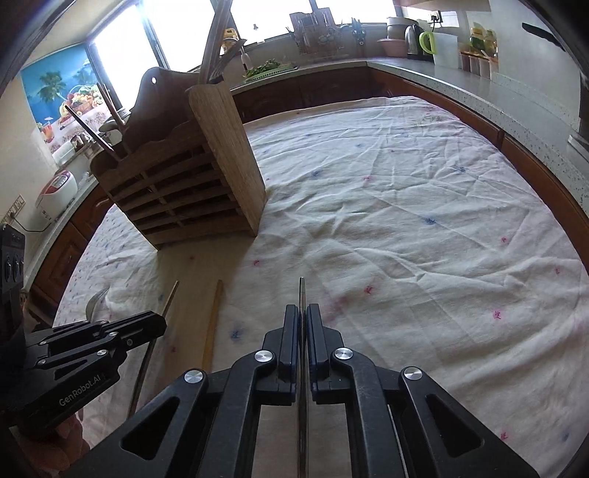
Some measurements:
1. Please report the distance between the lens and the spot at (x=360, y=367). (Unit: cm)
6.8 cm
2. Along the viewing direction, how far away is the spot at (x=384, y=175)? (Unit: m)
0.211 m
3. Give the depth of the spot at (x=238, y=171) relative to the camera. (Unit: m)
0.175 m
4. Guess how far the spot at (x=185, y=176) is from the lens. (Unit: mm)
156 mm
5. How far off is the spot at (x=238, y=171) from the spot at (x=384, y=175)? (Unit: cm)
14.2 cm
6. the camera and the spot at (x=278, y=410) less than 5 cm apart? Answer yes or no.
No
